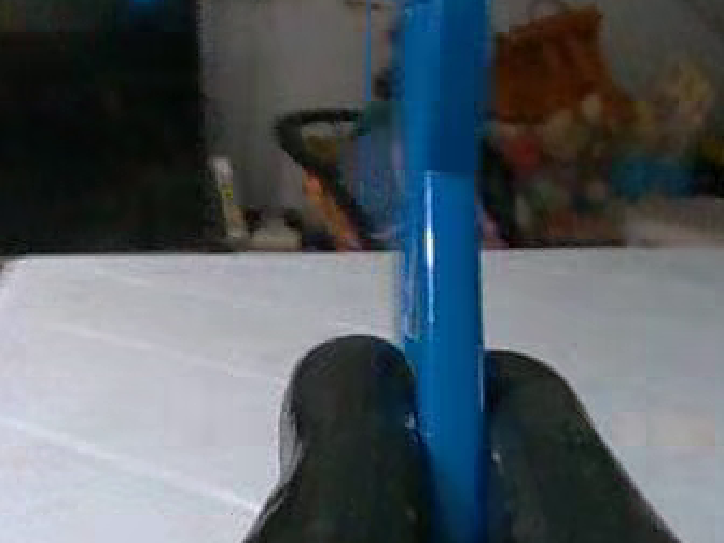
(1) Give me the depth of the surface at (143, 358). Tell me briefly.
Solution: 49.2 centimetres from the camera.
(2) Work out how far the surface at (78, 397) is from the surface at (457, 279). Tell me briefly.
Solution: Just about 39.3 centimetres.
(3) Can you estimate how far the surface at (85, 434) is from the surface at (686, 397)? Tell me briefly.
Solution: Straight line: 30.3 centimetres.
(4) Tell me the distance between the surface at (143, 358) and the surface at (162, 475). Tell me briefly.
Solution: approx 13.6 centimetres
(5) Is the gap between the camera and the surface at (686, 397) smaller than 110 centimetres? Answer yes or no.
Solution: Yes
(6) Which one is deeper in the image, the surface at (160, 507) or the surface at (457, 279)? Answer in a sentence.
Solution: It would be the surface at (160, 507).
